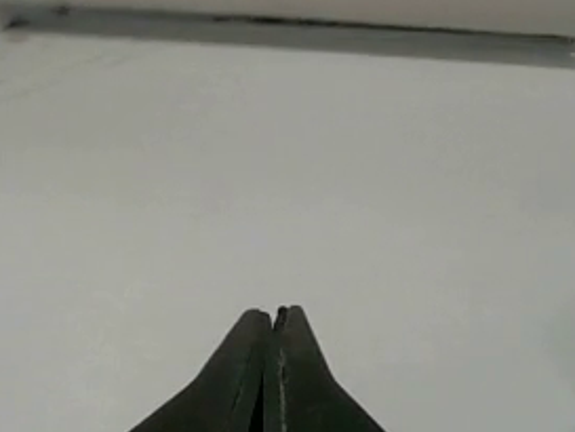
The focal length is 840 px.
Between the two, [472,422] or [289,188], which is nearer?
[472,422]

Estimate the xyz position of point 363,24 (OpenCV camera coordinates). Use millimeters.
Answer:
(64, -162, 703)

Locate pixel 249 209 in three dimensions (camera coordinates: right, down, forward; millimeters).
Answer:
(-27, -5, 603)

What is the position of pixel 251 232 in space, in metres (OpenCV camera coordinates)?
(-0.025, 0.012, 0.589)

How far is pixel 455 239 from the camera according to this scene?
53.5 centimetres

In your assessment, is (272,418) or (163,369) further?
(163,369)

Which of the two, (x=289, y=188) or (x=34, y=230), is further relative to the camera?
(x=34, y=230)

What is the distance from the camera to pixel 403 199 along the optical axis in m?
0.570

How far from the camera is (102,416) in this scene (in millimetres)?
528

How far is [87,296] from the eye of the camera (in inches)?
23.44

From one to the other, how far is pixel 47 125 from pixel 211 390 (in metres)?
0.675

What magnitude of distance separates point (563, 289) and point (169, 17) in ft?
1.544

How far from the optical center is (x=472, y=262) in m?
0.521

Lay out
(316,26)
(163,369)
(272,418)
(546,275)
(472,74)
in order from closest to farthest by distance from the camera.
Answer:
1. (272,418)
2. (546,275)
3. (163,369)
4. (472,74)
5. (316,26)

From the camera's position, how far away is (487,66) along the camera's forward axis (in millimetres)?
629

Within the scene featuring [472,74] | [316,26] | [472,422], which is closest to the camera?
[472,422]

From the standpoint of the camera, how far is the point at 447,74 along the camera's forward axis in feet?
2.080

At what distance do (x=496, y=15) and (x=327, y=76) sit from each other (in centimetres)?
13.9

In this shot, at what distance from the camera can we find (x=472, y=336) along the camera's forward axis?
0.488 meters

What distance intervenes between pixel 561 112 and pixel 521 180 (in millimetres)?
67

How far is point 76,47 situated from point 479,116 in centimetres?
41.0

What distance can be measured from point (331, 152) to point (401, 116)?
5.9 cm

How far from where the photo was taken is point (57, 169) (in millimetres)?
695
